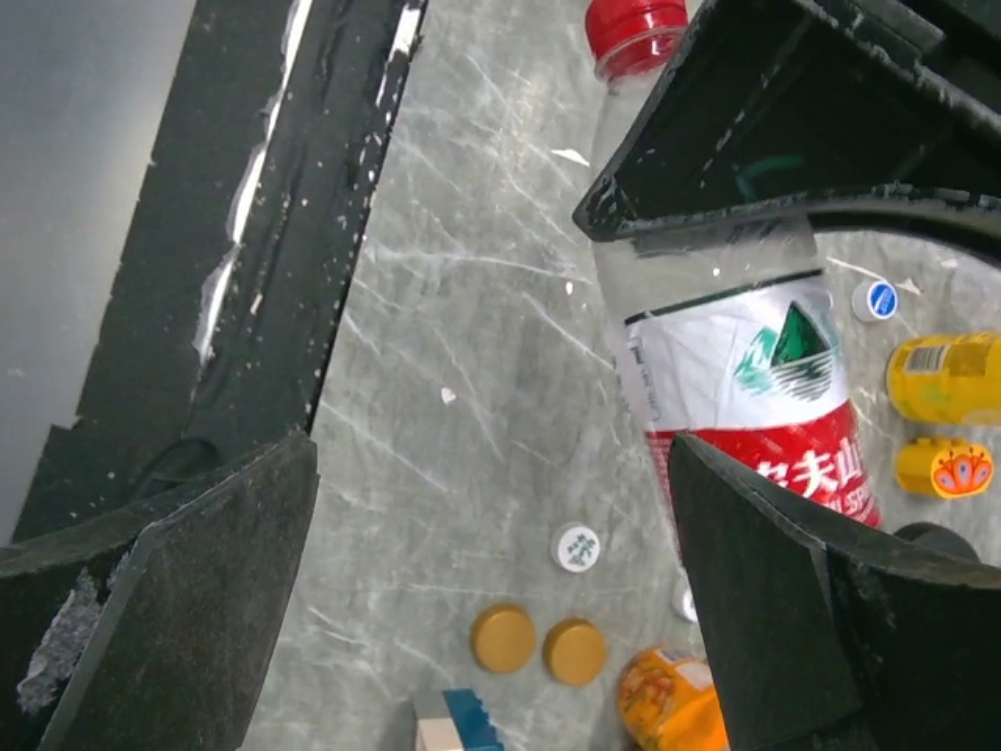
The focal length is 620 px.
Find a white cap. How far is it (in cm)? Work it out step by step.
Location: (574, 546)
Opposite edges: (551, 547), (599, 547)
Apparent span = 599 - 551 = 48 px
Actual span: about 3.2 cm
Depth = focal length * actual span / apparent span = 620 * 3.2 / 48 = 41.3 cm
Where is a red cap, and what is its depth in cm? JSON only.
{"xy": [613, 22], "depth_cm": 18.3}
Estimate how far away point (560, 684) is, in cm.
39.5
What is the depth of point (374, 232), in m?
0.366
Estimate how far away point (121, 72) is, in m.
0.326
